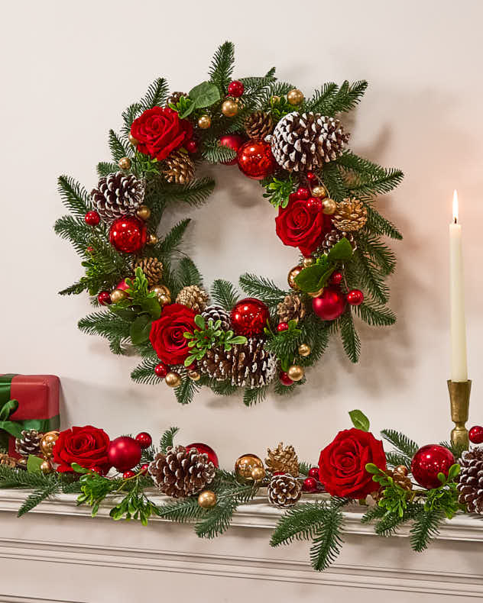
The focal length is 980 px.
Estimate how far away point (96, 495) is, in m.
1.31
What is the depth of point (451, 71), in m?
1.41
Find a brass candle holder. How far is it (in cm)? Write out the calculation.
Location: (459, 411)
Opposite edges: (458, 381), (460, 446)
Apparent size = √((460 − 458)² + (446 − 381)²) = 65 px
Physical size ≈ 8.5 cm
Depth = focal length × physical size ÷ apparent size = 980 × 8.5 ÷ 65 = 128.2 cm
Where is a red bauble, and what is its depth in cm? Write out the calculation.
Location: (431, 465)
Opposite edges: (418, 483), (444, 447)
Apparent size = √((444 − 418)² + (483 − 447)²) = 44 px
Physical size ≈ 5.6 cm
Depth = focal length × physical size ÷ apparent size = 980 × 5.6 ÷ 44 = 124.7 cm
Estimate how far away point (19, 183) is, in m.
1.57
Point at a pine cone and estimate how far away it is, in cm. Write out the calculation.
Location: (306, 140)
Opposite edges: (271, 146), (348, 135)
Apparent size = √((348 − 271)² + (146 − 135)²) = 78 px
Physical size ≈ 10.7 cm
Depth = focal length × physical size ÷ apparent size = 980 × 10.7 ÷ 78 = 134.4 cm
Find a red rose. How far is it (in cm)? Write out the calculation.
Location: (351, 463)
Opposite edges: (333, 495), (367, 432)
Apparent size = √((367 − 333)² + (495 − 432)²) = 72 px
Physical size ≈ 9.0 cm
Depth = focal length × physical size ÷ apparent size = 980 × 9.0 ÷ 72 = 122.5 cm
